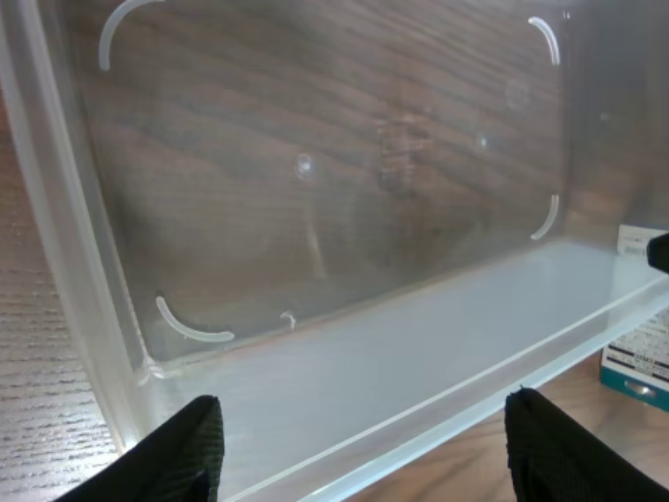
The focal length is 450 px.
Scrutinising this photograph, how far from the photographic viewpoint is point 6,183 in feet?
0.561

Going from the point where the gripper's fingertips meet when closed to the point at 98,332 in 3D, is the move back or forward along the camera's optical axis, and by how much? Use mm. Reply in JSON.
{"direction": "forward", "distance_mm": 99}

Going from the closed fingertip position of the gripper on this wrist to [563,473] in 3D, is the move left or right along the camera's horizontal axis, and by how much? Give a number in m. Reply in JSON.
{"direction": "right", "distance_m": 0.027}

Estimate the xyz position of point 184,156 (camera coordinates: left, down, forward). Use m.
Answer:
(0.062, -0.040, 0.197)

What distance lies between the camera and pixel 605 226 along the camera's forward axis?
36.7cm

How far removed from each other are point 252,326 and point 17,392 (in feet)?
0.304

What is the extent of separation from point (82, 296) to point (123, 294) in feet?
0.046

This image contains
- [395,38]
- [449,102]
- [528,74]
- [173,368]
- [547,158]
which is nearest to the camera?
[173,368]

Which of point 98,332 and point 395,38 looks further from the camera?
point 395,38

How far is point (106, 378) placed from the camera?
197 millimetres

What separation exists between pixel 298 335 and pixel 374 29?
161mm

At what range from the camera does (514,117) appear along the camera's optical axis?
290mm

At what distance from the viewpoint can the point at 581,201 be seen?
1.128 ft

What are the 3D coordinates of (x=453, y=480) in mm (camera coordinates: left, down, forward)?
(-87, 168, 322)

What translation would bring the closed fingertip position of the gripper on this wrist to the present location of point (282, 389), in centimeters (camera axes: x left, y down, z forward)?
(3.5, 3.8, 14.3)

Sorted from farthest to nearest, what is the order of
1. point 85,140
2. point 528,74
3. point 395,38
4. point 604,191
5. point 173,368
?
point 604,191 > point 528,74 > point 395,38 > point 173,368 > point 85,140

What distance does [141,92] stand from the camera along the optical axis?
0.609 feet

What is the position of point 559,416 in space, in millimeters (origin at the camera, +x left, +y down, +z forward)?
(-39, 29, 74)

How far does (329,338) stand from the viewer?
247 mm

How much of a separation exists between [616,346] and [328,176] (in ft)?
1.019

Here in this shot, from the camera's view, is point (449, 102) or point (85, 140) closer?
point (85, 140)

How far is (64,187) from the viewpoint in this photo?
179 millimetres

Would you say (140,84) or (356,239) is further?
(356,239)

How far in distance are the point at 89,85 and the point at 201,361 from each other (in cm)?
12.3

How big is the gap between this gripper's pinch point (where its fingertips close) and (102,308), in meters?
0.142

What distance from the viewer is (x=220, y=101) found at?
0.200 meters

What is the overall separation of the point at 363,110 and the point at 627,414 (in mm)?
436
